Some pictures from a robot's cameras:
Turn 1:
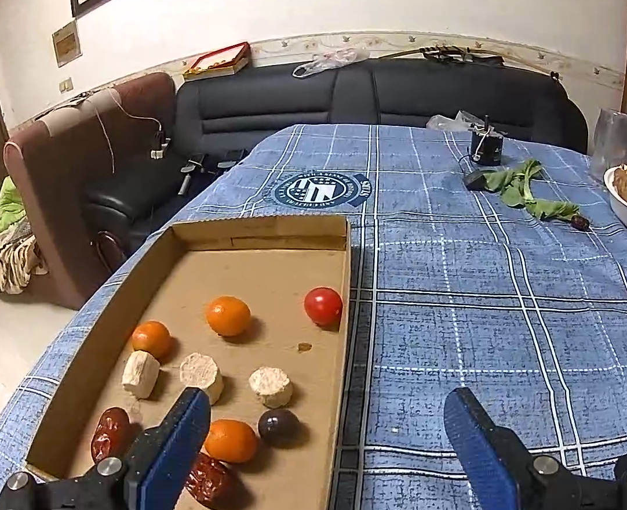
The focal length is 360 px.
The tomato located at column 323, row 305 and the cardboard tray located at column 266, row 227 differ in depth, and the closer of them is the tomato.
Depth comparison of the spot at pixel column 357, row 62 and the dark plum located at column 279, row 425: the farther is the spot at pixel column 357, row 62.
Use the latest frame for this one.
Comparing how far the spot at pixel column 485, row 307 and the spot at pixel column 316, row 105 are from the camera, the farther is the spot at pixel column 316, row 105.
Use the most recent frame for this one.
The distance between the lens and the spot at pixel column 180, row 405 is 10.3 cm.
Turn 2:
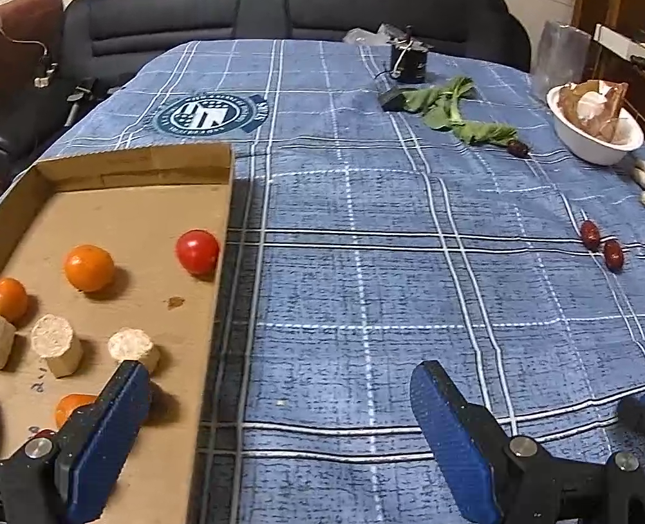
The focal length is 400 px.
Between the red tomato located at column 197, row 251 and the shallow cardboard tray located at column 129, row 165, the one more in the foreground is the red tomato.
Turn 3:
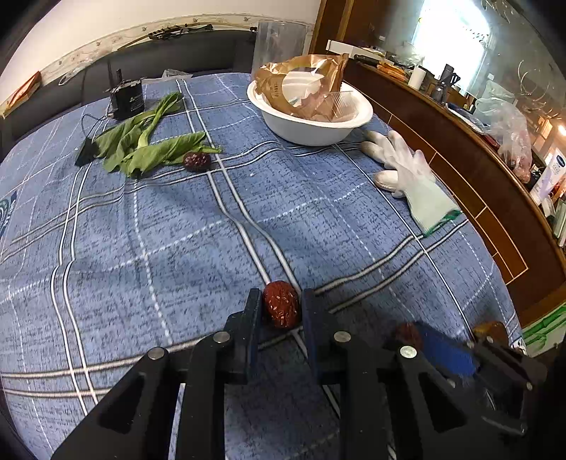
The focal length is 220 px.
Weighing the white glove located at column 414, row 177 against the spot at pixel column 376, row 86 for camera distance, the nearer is the white glove located at column 414, row 177.
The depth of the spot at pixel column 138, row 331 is 10.0 cm.
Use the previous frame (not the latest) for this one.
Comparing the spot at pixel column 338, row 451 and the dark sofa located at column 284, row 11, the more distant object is the dark sofa located at column 284, row 11.
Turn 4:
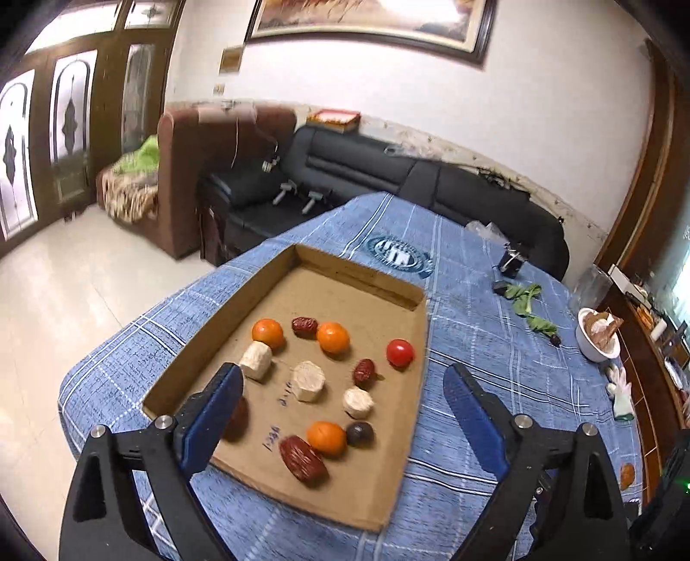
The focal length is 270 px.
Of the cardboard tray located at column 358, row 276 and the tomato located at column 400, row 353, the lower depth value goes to the tomato.
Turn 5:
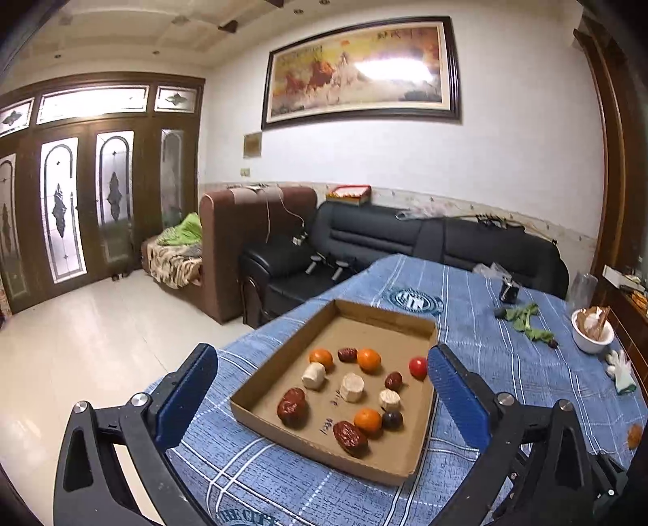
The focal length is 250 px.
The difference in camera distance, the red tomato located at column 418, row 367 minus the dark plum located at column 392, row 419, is 8.3 cm.
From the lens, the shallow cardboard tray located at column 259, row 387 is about 28.5 cm away.
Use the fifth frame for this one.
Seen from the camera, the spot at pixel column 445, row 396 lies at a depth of 8.6 cm.
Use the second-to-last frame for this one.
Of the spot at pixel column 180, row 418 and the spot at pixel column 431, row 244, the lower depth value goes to the spot at pixel column 180, row 418.
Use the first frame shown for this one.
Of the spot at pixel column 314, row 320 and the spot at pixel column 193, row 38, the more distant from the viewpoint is the spot at pixel column 193, row 38.
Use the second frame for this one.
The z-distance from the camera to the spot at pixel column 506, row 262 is 29.2 cm.
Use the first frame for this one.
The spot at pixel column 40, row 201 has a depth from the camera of 112.1 cm.
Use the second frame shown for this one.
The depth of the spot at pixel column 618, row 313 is 25.9 cm.
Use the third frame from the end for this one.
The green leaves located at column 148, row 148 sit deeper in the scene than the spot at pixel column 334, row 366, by 10.6 cm.
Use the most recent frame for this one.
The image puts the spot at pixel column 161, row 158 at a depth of 252.1 cm.
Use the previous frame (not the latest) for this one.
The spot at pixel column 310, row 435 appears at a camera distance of 18.6 cm.
